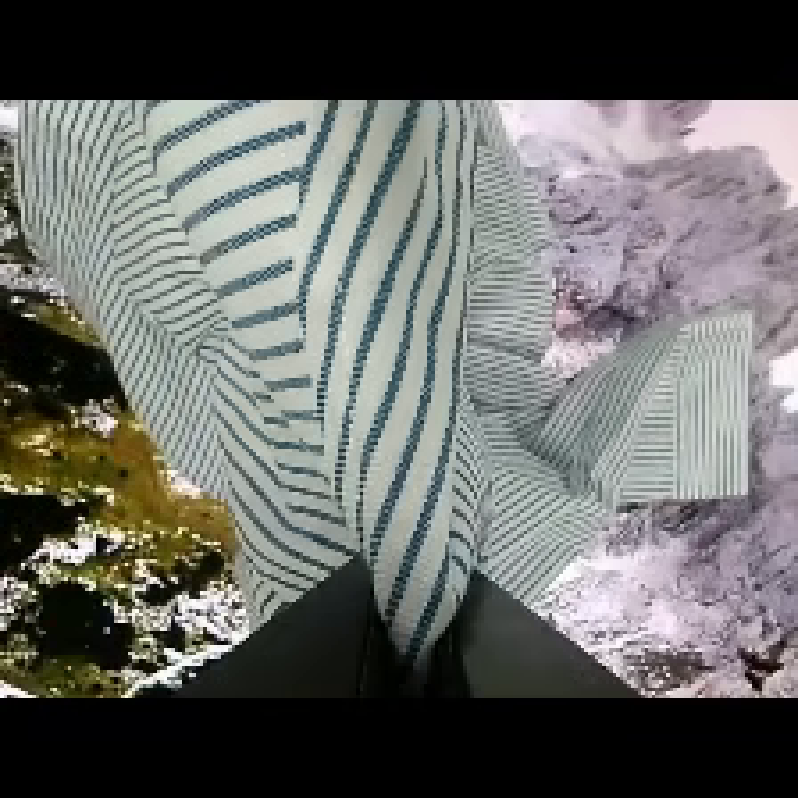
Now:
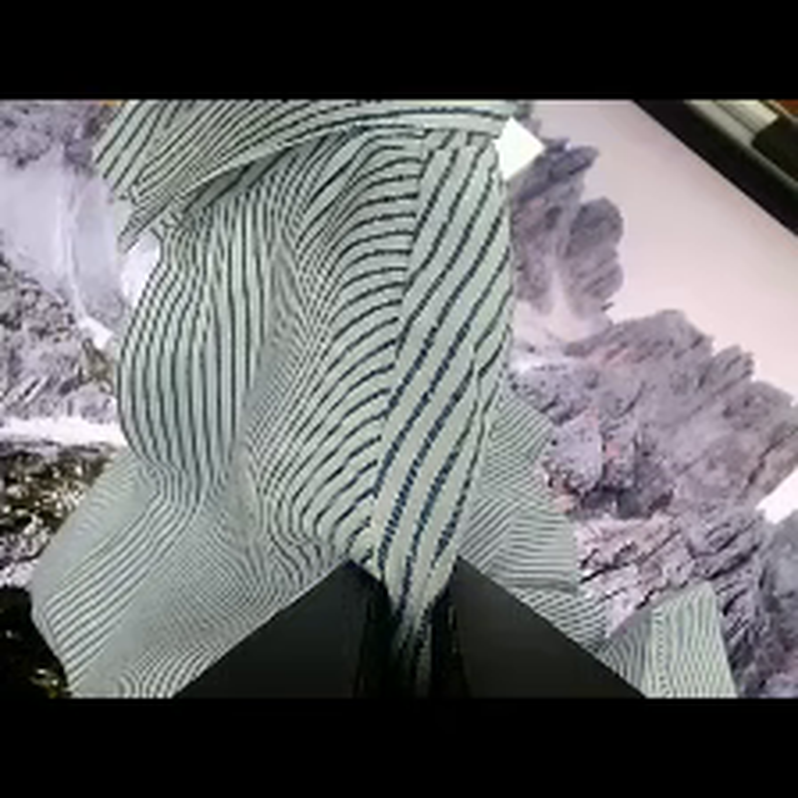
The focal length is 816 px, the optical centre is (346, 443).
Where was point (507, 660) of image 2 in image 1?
on the gripper
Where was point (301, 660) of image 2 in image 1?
on the gripper
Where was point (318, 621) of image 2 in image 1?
on the gripper
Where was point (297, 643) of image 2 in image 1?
on the gripper
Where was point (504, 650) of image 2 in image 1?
on the gripper
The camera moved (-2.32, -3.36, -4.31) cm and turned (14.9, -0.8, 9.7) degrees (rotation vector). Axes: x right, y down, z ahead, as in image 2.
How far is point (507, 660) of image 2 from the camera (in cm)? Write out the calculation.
In image 1: it moves with the camera, so can't triangulate
Depth ~ 11.2 cm
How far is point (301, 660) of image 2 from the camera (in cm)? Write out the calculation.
In image 1: it moves with the camera, so can't triangulate
Depth ~ 11.0 cm
